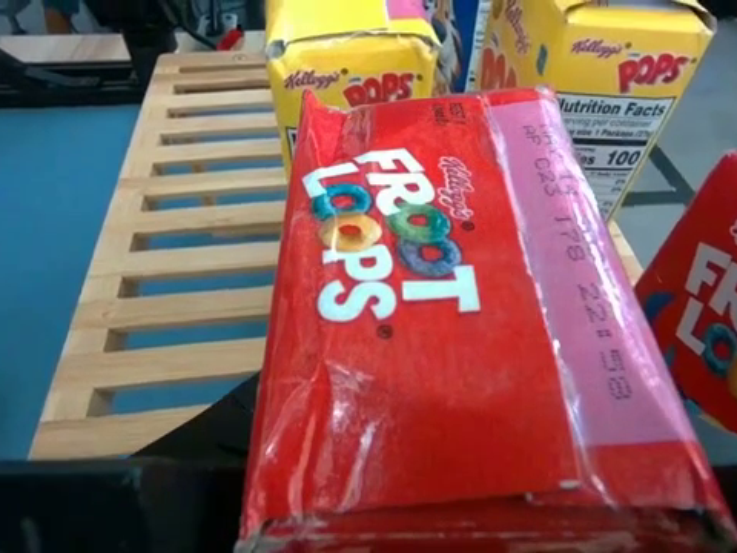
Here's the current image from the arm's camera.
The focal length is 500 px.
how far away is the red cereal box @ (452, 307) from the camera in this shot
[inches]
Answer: 2.6
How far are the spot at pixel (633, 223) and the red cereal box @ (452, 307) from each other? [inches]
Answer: 73.8
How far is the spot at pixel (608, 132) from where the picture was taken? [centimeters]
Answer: 14.5
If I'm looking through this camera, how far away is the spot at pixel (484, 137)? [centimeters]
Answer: 8.7
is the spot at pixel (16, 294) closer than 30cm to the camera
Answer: no
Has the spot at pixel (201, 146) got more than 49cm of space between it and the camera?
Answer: no
